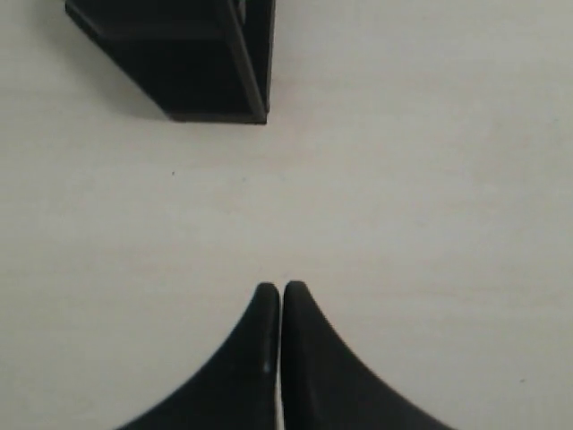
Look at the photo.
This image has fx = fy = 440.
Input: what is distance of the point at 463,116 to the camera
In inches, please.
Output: 17.9 in
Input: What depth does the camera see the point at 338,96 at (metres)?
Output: 0.474 m
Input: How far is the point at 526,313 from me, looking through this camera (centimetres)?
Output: 39.9 cm
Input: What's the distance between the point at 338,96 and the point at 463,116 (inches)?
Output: 5.1 in
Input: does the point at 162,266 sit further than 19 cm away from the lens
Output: yes
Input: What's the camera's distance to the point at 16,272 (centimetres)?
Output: 45.8 cm
